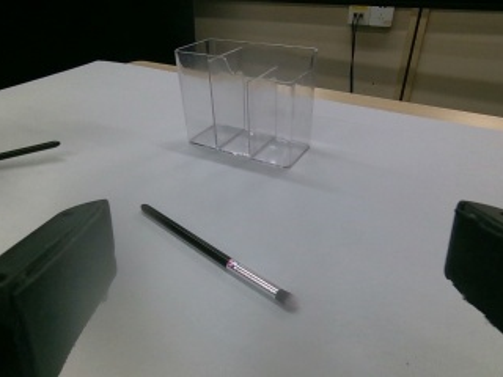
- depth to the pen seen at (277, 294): 21 cm.
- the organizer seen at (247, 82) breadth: 13 cm.
